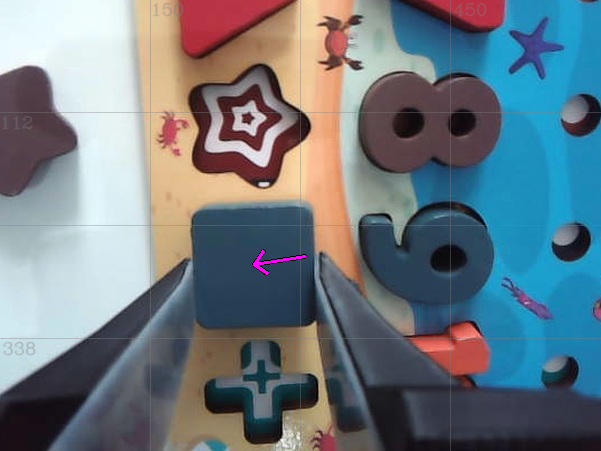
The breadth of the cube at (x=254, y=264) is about 1.2 inches.
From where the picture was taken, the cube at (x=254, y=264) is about 5.3 inches away.
